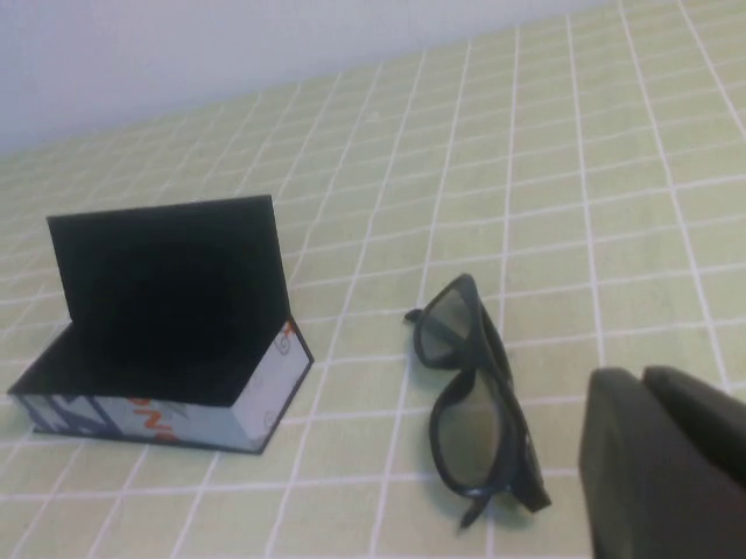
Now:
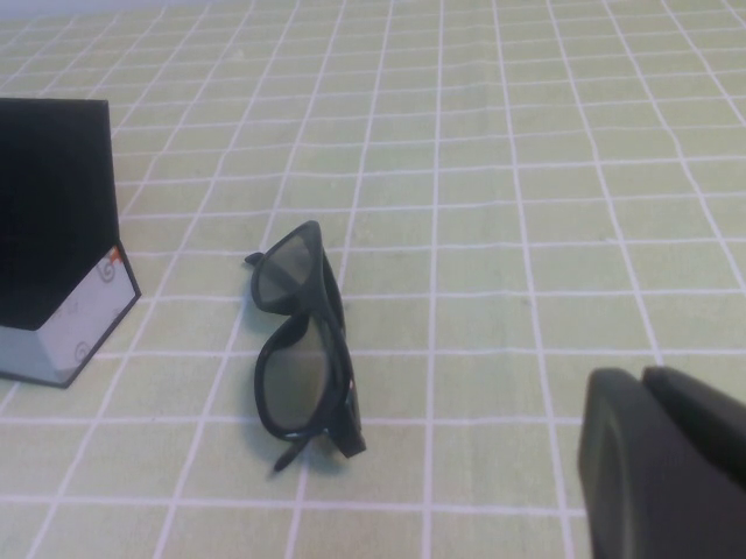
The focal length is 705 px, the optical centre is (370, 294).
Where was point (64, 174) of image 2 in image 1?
[239, 259]
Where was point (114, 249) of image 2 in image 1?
[287, 324]
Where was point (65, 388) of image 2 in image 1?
[259, 454]
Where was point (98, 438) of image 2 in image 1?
[293, 502]
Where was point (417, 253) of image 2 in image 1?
[577, 292]
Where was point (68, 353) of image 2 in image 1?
[258, 422]
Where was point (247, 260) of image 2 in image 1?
[407, 317]
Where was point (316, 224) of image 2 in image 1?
[470, 277]
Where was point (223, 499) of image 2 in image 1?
[415, 558]
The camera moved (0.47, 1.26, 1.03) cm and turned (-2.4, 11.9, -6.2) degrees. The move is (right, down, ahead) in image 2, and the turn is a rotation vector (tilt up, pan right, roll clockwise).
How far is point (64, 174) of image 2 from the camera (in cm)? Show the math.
Same point in image 1: (239, 259)
Lens distortion: small
Corrected for the turn = (239, 259) rotated by (2.4, -11.9, 6.2) degrees = (85, 203)
Disparity in y = 203 − 174 = 29 px
Pixels from centre = 203 − 294 = -91 px
Depth = (focal length × move down − pixels from centre × move ahead) / disparity = (705 × 1.26 − (-91) × 1.03) / 29 = (888.3 − (-93.73)) / 29 = 982.03 / 29 = 33.9 cm
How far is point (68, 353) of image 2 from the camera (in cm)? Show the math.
Same point in image 1: (258, 422)
Lens distortion: small
Corrected for the turn = (258, 422) rotated by (2.4, -11.9, 6.2) degrees = (89, 377)
Disparity in y = 377 − 353 = 24 px
Pixels from centre = 377 − 294 = 83 px
Depth = (focal length × move down − pixels from centre × move ahead) / disparity = (705 × 1.26 − 83 × 1.03) / 24 = (888.3 − 85.49) / 24 = 802.81 / 24 = 33.5 cm
